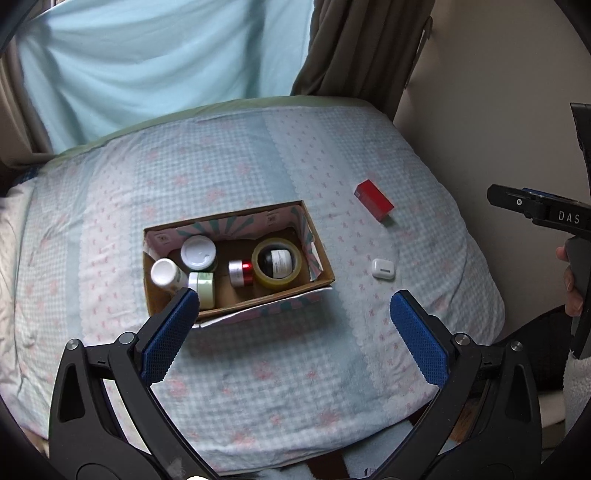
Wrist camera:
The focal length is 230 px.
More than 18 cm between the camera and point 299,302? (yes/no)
yes

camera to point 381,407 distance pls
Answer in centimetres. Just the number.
31.9

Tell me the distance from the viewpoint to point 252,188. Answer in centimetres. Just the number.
53.5

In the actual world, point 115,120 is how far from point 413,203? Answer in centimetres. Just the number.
123.8

